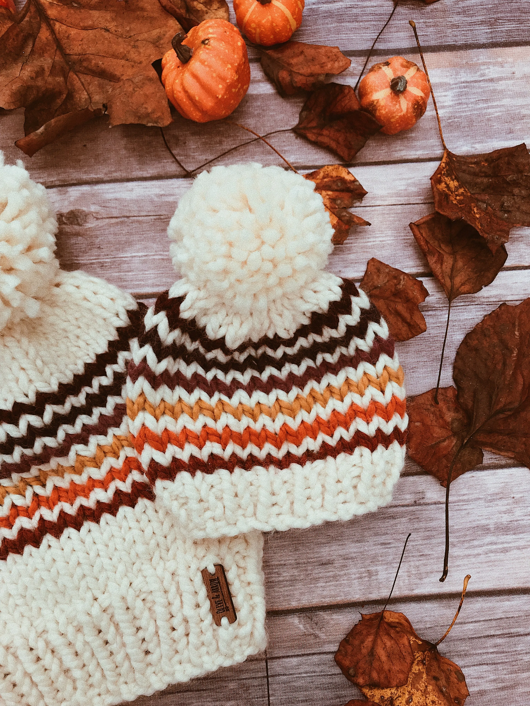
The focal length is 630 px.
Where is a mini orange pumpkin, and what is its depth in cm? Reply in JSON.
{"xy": [206, 71], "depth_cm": 40.8}
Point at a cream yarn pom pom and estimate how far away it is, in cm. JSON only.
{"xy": [252, 253], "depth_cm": 34.6}
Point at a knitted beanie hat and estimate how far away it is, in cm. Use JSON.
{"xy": [262, 367], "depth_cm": 39.2}
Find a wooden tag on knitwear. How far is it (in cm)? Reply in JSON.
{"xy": [219, 594], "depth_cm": 41.2}
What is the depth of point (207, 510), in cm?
39.0
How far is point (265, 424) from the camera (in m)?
0.393
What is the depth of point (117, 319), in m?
0.401
